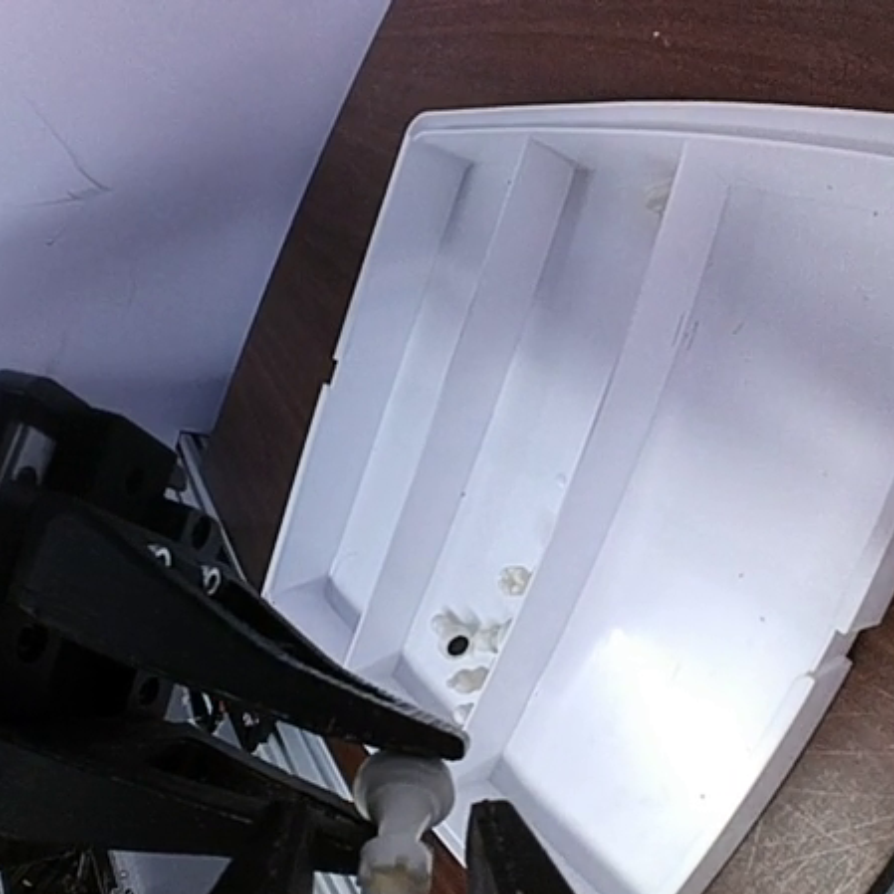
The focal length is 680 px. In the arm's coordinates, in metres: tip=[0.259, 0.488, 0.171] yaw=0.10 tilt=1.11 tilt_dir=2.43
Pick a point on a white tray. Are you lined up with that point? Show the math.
White tray: at (660, 347)
Going straight down, the gripper lands at: (390, 834)
Offset right in the picture ≈ -0.018 m (as if seen from straight overhead; perspective puts the point's pixel right of the landing spot)
Offset up in the picture ≈ 0.127 m
Picture right, in the arm's axes = (cos(yaw), sin(yaw)) = (cos(0.10), sin(0.10)) = (0.995, 0.100)
Picture up, in the arm's axes = (-sin(yaw), cos(yaw)) = (-0.100, 0.995)
Move = offset right * picture right + offset up * picture up = -0.018 * (0.995, 0.100) + 0.127 * (-0.100, 0.995) = (-0.031, 0.125) m
New position = tip + move = (0.259, 0.488) + (-0.031, 0.125) = (0.228, 0.613) m
Distance to move = sqrt((-0.031)^2 + 0.125^2) = 0.129 m
Lined up (within 0.02 m)? 0.129 >= 0.02, so no
